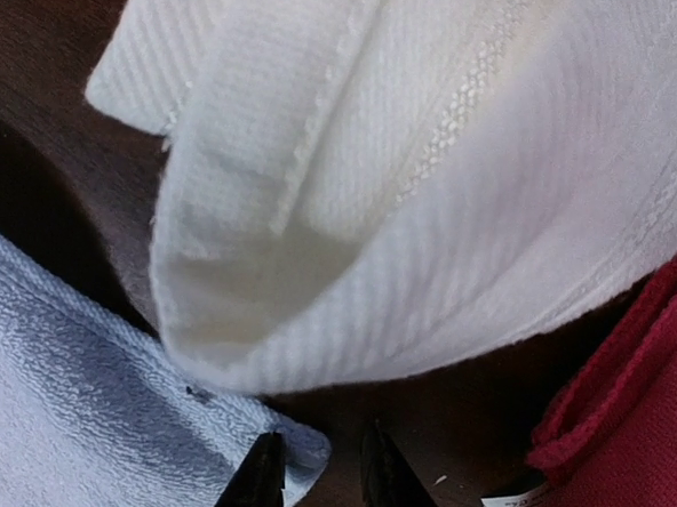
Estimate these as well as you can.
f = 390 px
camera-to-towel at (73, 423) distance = 100 mm.
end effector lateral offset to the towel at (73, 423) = Left: 81 mm.
